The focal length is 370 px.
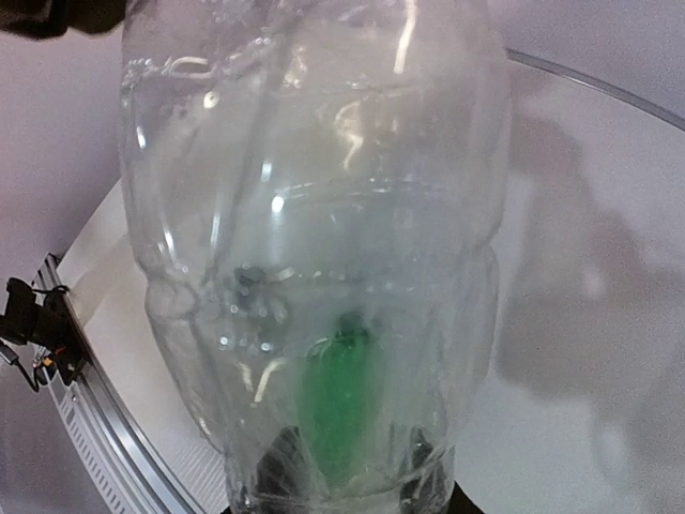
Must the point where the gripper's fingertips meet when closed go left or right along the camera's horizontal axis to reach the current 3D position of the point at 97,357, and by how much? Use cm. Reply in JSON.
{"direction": "left", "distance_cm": 35.7}

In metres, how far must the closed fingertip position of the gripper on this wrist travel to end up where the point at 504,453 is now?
0.245

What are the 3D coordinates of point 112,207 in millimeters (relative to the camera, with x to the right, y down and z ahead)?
(-418, -88, 566)

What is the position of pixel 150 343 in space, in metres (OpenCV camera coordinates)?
(-0.247, 0.111, 0.412)

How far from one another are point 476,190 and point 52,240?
0.774m

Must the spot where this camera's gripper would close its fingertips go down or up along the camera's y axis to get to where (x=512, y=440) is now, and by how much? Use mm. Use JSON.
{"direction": "down", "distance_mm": 106}

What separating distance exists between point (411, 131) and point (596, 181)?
0.219 meters

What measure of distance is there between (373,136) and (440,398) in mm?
252

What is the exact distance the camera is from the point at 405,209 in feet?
1.100

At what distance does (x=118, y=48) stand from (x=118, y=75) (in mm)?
53

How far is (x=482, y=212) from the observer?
1.163 feet

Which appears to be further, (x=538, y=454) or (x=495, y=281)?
(x=495, y=281)

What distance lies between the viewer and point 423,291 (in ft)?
1.041

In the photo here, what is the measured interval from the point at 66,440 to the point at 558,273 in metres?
0.678

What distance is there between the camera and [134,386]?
0.393m

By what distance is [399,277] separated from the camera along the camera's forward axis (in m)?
0.318

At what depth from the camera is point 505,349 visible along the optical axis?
0.299 metres

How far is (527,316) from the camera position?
0.305 meters

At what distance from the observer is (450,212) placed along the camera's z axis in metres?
0.345

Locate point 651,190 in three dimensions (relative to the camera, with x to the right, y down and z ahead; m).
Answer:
(0.350, -0.075, 0.309)

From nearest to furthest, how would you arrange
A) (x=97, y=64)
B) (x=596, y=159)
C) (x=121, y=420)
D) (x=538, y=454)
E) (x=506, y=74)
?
(x=538, y=454) → (x=596, y=159) → (x=121, y=420) → (x=506, y=74) → (x=97, y=64)

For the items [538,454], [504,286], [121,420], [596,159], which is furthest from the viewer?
[121,420]

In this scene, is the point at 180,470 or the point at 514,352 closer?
the point at 514,352

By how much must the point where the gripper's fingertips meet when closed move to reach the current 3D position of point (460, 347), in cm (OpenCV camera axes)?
(10.3, 2.9, 21.6)

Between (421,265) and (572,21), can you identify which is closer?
(421,265)

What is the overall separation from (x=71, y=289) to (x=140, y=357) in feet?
0.826

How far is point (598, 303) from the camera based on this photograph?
286 mm
